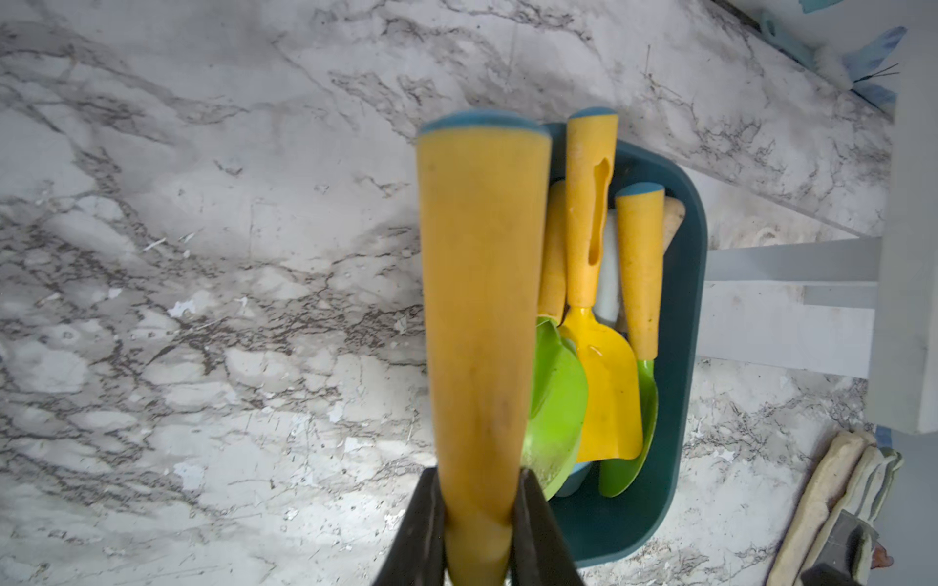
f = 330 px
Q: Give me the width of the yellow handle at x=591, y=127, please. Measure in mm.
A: 22 millimeters.
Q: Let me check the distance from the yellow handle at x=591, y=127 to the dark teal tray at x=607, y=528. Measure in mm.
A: 238 millimeters.
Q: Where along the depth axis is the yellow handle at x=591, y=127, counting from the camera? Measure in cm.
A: 16.6 centimeters.
